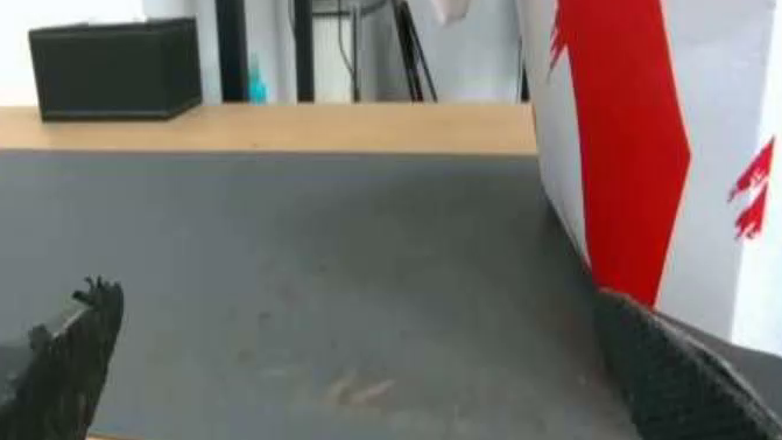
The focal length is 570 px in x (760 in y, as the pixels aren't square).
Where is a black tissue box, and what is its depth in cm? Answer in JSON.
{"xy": [100, 72], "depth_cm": 77.3}
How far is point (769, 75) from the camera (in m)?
0.175
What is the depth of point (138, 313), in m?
0.335
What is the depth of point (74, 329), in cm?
10.5
